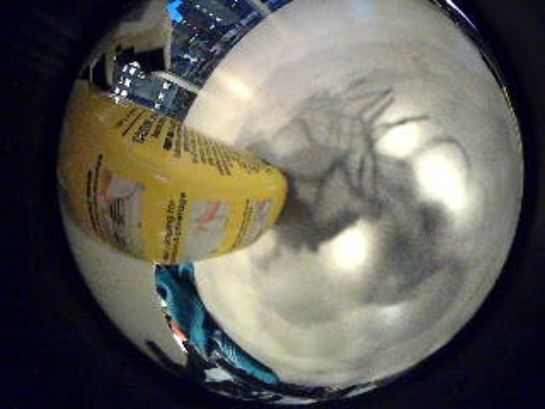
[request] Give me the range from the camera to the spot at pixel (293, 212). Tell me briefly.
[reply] That's 9 centimeters.
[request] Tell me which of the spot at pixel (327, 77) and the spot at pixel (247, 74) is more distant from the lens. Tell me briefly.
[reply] The spot at pixel (247, 74), I'd say.
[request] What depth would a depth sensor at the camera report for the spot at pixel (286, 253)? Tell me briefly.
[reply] 9 centimeters from the camera.
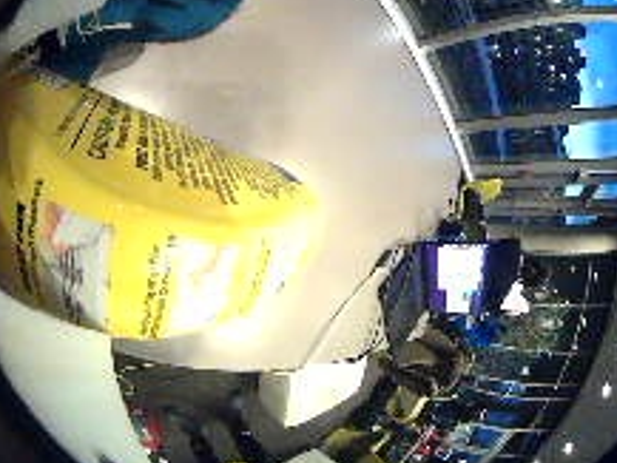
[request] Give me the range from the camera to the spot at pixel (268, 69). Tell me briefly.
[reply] That's 27 centimeters.
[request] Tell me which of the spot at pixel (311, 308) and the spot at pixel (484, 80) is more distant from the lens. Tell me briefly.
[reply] The spot at pixel (484, 80), I'd say.
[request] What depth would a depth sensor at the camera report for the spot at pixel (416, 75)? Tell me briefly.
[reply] 60 centimeters from the camera.
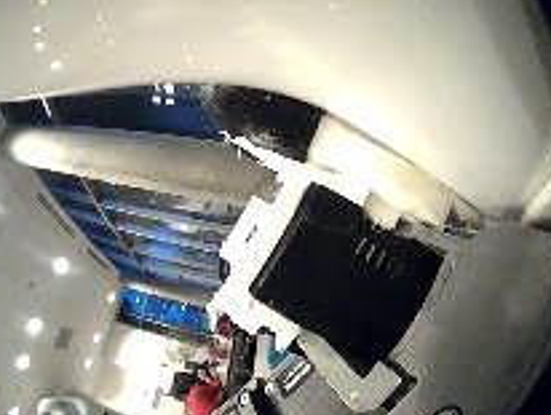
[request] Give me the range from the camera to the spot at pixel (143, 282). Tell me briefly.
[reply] That's 532 centimeters.
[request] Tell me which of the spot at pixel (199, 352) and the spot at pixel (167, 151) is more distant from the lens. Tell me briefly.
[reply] The spot at pixel (199, 352), I'd say.
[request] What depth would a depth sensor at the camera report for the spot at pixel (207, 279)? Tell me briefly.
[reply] 543 centimeters from the camera.
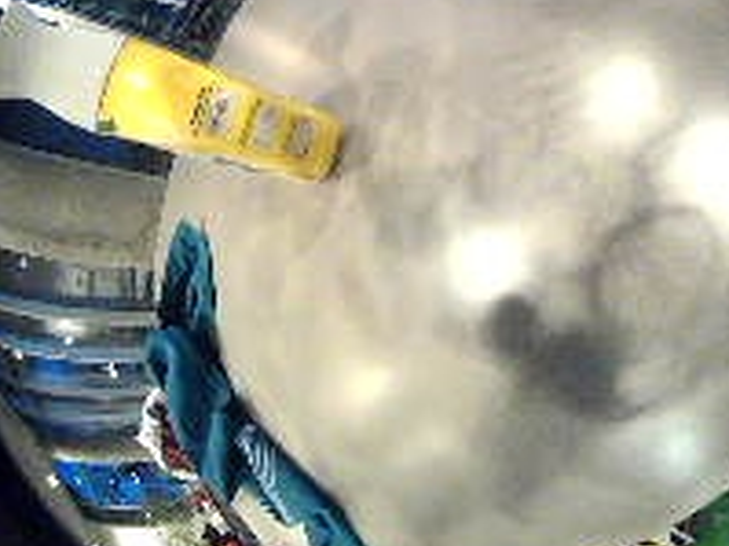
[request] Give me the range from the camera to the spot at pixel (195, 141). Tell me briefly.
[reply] That's 12 centimeters.
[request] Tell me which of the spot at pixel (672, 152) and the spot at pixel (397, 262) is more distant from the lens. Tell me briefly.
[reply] The spot at pixel (397, 262), I'd say.
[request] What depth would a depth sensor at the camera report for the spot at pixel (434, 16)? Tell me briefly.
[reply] 12 centimeters from the camera.
